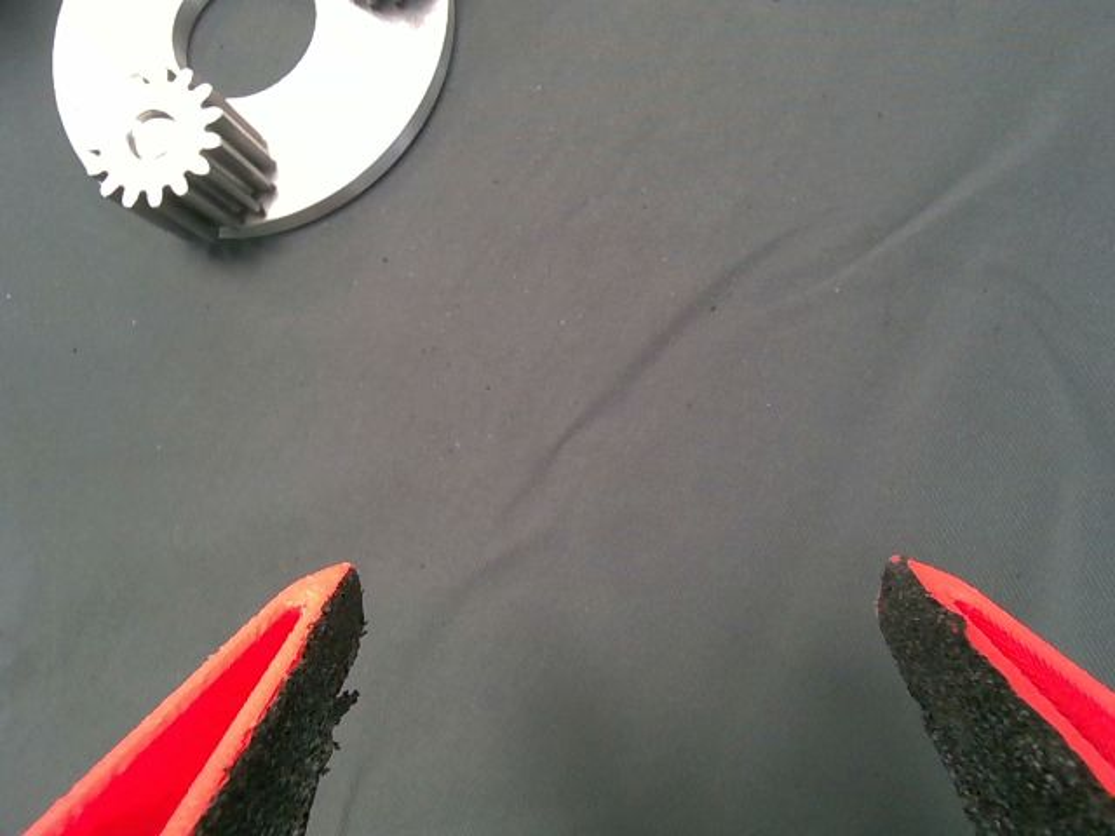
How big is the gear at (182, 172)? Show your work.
Real span ≈ 3.9 cm
Endpoints: (157, 220), (222, 96)
Span in pixels = sqrt((222 - 157)^2 + (220 - 96)^2) = 140 px
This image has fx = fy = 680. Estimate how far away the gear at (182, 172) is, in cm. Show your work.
Depth = focal length * real span / span in pixels = 680 * 3.9 / 140 = 18.9 cm
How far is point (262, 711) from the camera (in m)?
0.067
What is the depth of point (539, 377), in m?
0.195
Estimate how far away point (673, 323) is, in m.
0.193
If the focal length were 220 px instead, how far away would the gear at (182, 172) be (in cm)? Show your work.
Depth = focal length * real span / span in pixels = 220 * 3.9 / 140 = 6.1 cm
